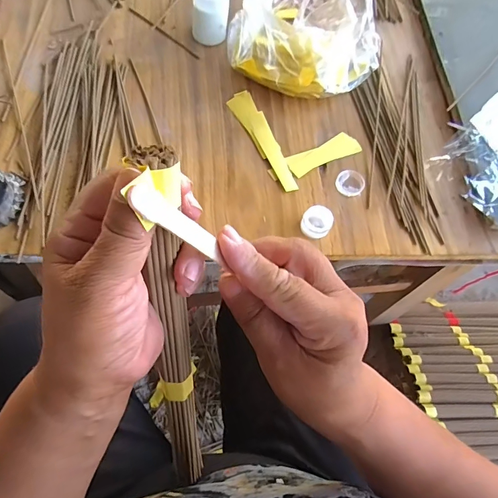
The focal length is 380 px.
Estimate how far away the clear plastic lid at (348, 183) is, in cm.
51.8
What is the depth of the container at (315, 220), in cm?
47.8
